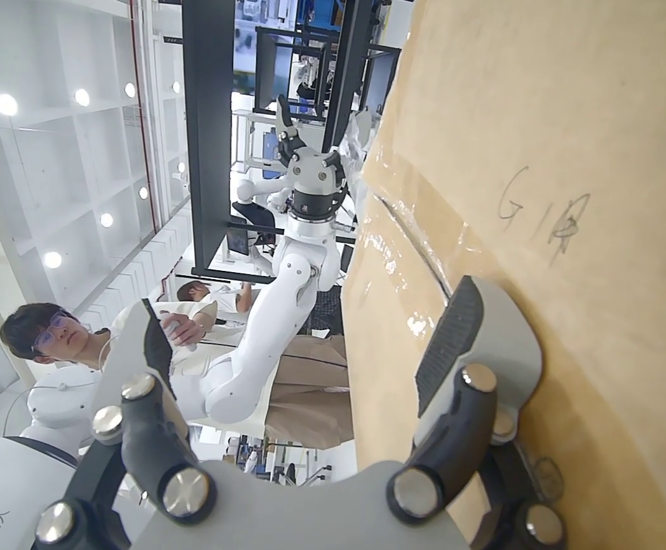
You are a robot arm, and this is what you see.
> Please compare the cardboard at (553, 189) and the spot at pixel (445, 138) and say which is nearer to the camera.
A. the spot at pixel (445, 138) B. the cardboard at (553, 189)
B
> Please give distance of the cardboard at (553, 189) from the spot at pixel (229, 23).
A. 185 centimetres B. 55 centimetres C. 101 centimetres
C
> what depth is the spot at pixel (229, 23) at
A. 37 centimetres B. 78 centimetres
B
